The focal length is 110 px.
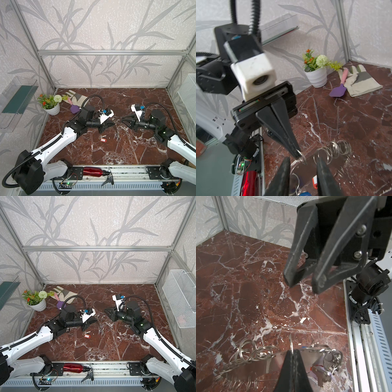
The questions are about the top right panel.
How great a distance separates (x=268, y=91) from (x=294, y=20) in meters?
0.50

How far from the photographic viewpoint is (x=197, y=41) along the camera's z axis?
56.4cm

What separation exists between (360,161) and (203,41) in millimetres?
801

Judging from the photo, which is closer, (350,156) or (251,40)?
(251,40)

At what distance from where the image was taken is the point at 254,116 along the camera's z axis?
165 mm

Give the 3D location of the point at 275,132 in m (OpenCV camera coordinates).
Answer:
(-0.024, 0.044, 0.151)

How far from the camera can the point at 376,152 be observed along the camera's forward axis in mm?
293

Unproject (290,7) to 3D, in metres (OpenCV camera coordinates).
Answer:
(-0.016, -0.462, 0.608)

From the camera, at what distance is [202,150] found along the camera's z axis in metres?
0.70

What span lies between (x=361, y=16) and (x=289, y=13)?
0.39 m

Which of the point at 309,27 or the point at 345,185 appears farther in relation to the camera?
the point at 309,27

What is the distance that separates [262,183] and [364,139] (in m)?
0.36

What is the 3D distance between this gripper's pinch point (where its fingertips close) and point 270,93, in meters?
0.12

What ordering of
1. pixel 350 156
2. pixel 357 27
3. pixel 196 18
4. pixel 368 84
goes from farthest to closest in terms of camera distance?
1. pixel 357 27
2. pixel 196 18
3. pixel 368 84
4. pixel 350 156

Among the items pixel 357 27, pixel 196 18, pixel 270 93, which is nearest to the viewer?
pixel 270 93

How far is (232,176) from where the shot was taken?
46.3 centimetres

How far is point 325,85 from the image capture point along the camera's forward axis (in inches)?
25.96

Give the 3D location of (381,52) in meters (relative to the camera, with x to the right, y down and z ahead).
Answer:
(0.470, -0.229, 0.558)

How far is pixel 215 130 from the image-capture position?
387 millimetres

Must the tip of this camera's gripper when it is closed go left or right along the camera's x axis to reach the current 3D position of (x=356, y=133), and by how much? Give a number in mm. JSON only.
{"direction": "right", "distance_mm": 205}

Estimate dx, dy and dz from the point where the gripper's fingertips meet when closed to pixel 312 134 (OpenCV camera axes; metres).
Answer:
(0.070, 0.085, 0.345)

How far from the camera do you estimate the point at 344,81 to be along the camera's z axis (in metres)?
0.58

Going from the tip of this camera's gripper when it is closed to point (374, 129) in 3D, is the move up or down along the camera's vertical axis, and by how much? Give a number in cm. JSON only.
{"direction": "down", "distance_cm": 4.5}

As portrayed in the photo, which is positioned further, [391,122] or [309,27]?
[309,27]

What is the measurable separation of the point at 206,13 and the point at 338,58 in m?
0.78

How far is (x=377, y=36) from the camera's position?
542mm

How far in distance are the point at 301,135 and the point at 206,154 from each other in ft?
1.96
